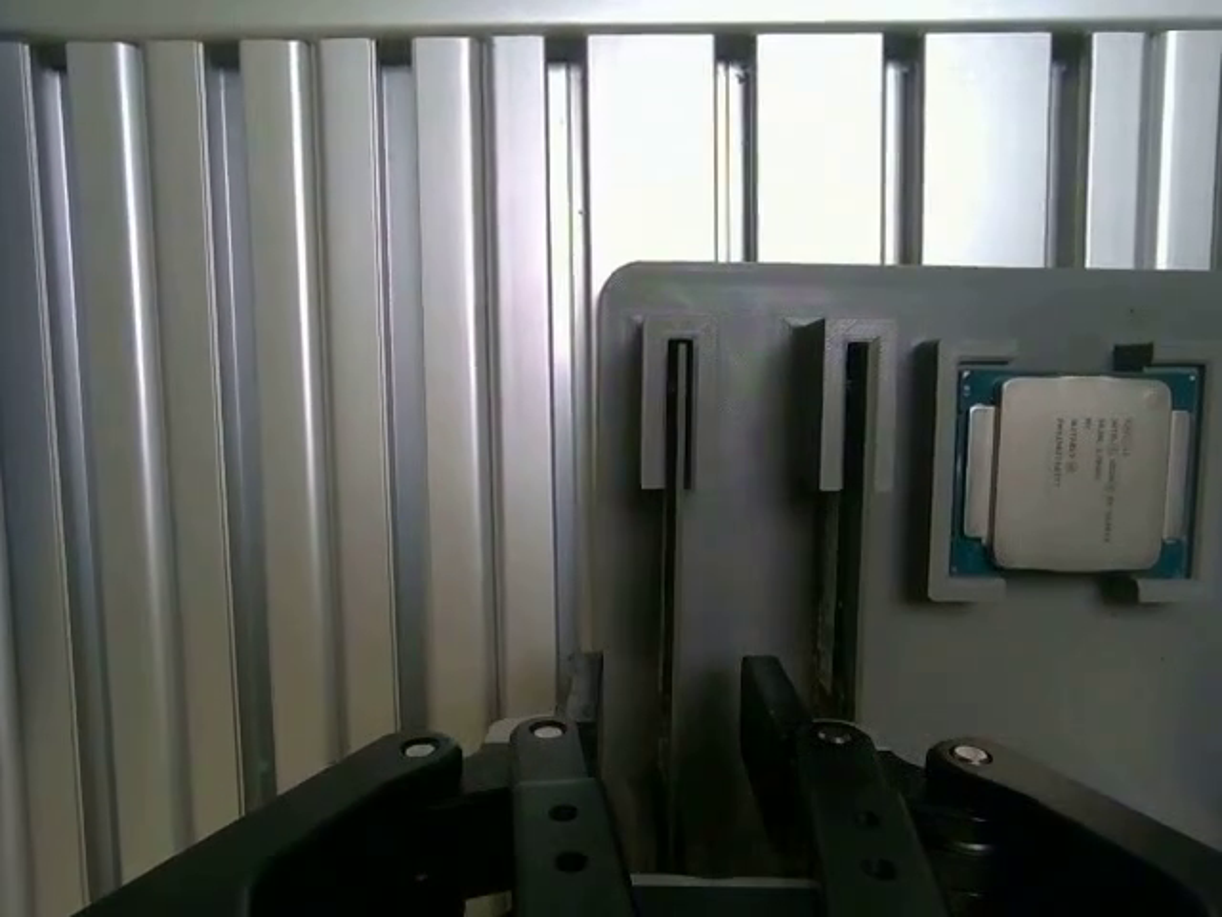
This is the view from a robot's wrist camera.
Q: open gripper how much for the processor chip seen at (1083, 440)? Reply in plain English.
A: About 3.7 cm, judging by the image.
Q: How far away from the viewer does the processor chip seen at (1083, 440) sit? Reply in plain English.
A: Approximately 16.0 cm.
